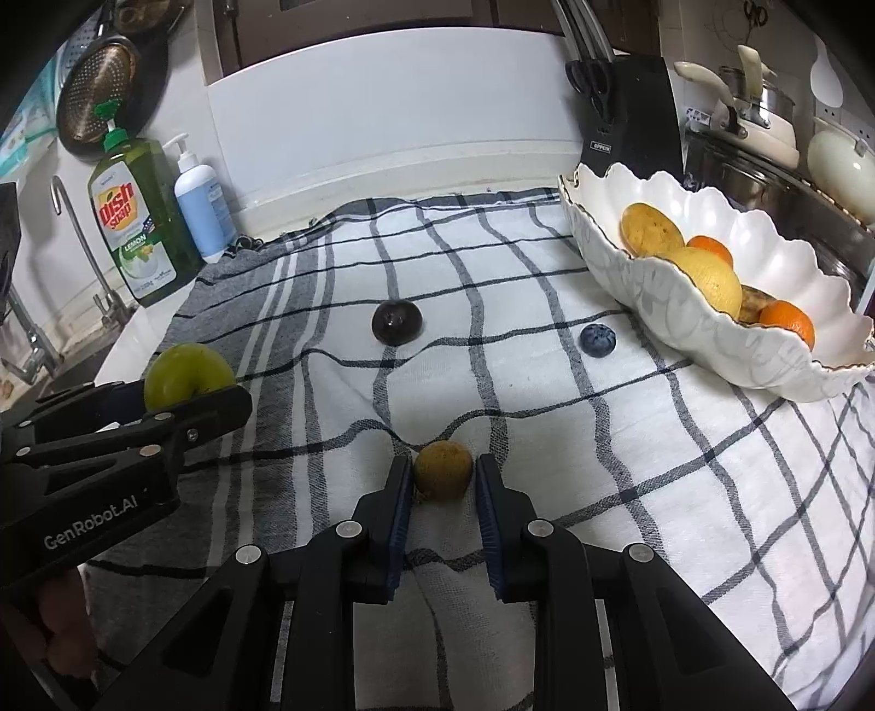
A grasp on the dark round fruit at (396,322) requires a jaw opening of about 30 mm.
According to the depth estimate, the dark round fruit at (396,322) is 191 mm from the camera.
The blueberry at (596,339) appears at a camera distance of 172 mm.
